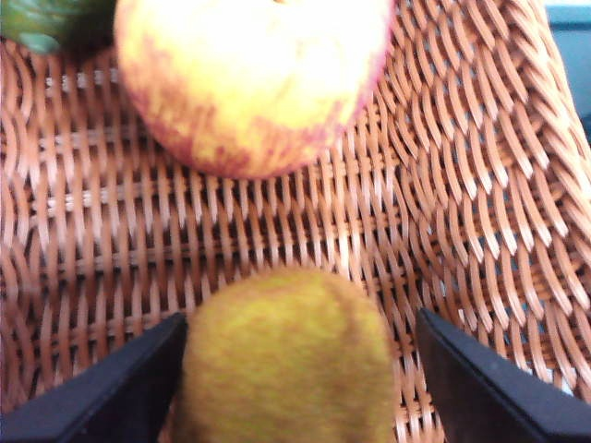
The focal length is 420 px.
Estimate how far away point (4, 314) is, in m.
0.120
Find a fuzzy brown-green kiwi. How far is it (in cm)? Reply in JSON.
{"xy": [287, 361], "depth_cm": 9.0}
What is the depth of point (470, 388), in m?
0.090
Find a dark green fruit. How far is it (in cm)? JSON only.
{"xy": [46, 18], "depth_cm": 11.6}
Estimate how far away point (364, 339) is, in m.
0.097
